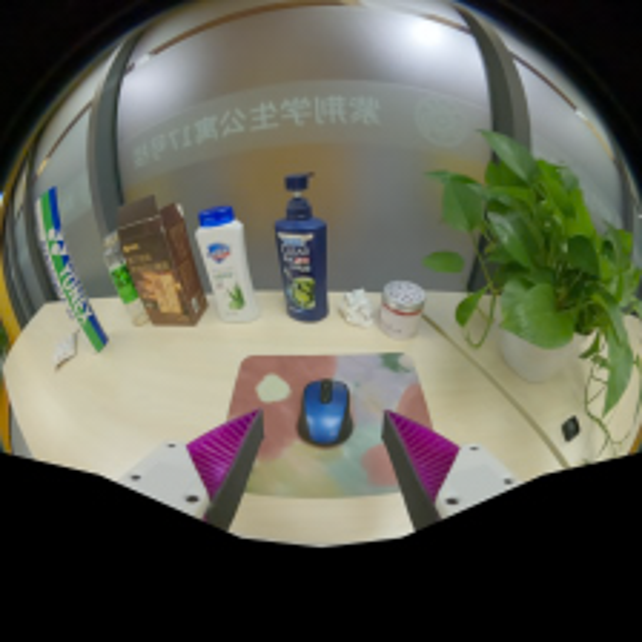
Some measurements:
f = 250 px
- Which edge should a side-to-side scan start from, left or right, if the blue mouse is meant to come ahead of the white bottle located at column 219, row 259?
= right
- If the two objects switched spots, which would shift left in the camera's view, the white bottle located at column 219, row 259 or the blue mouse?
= the blue mouse
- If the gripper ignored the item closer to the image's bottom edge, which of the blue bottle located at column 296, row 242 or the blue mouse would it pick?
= the blue bottle
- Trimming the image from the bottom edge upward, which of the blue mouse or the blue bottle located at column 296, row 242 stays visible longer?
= the blue bottle
